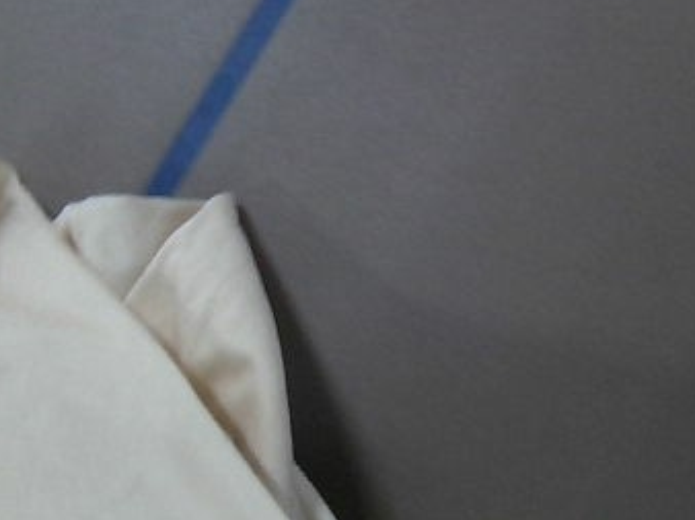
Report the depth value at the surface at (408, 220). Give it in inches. That's 10.7 inches.
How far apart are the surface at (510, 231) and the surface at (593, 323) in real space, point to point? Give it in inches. About 1.4 inches apart.
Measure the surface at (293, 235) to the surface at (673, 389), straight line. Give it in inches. Estimated: 4.6 inches.
